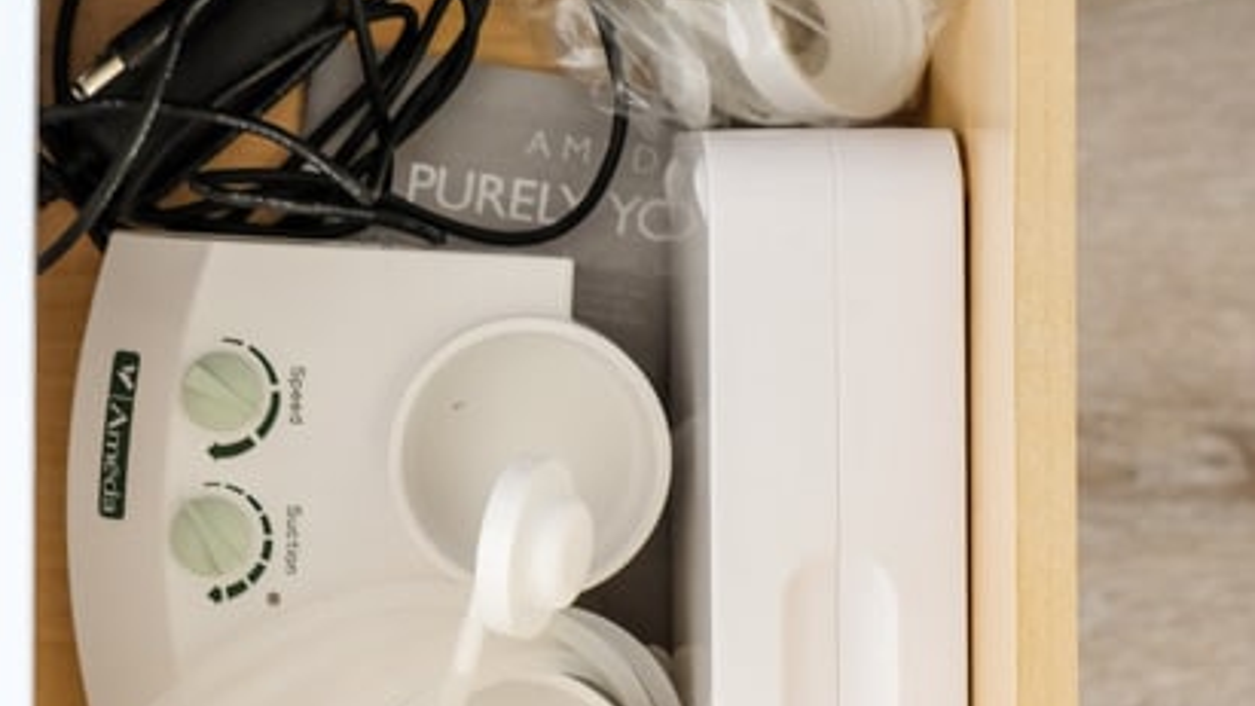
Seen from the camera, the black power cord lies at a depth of 92.4 cm.
